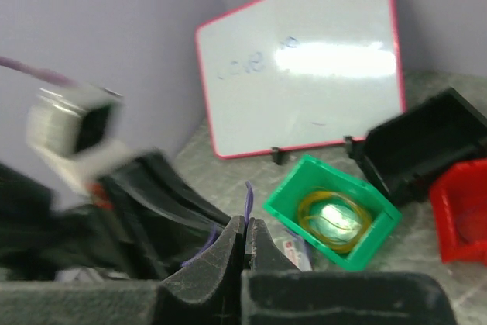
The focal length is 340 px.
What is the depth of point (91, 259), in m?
0.264
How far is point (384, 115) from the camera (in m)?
0.568
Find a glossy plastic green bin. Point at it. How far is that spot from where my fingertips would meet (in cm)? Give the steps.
Where the fingertips would meet: at (249, 227), depth ≈ 14.9 cm
Glossy plastic green bin: at (314, 174), depth ≈ 59.1 cm
Forward = object depth − fingertip depth = 59.1 − 14.9 = 44.2 cm
Right of the fingertips ≈ 9.8 cm
Down from the fingertips ≈ -3.6 cm
Straight-line distance = √(forward² + right² + down²) = √(44.2² + 9.8² + (-3.6)²) = 45.4 cm
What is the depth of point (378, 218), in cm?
50.0
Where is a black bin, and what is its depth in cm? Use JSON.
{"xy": [441, 135], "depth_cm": 57.1}
